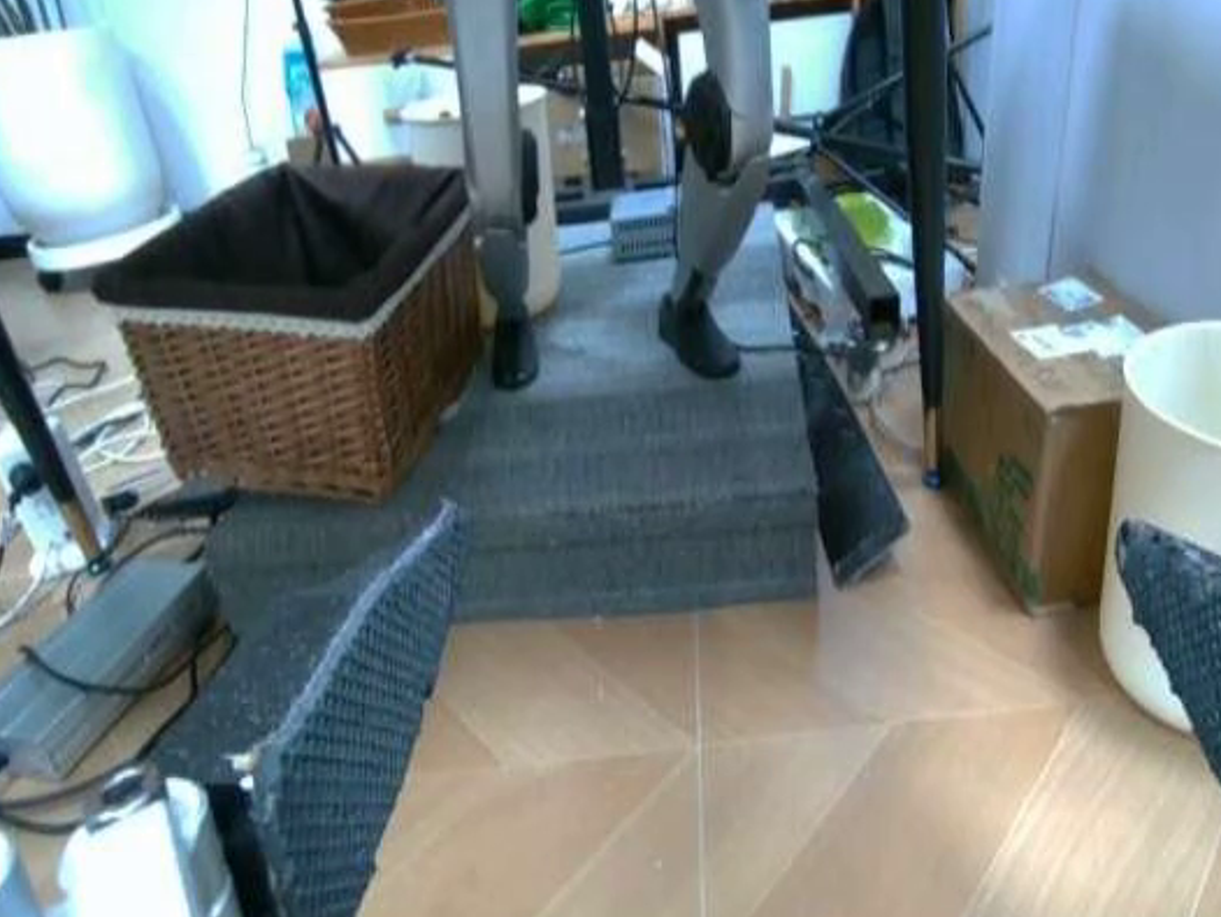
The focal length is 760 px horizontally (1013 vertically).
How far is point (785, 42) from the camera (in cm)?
213.2
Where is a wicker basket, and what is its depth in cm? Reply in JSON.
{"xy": [265, 400], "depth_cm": 92.7}
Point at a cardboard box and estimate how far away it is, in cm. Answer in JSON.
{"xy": [1029, 414], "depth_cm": 83.2}
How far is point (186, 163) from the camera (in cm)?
250.5
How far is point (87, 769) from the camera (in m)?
0.842
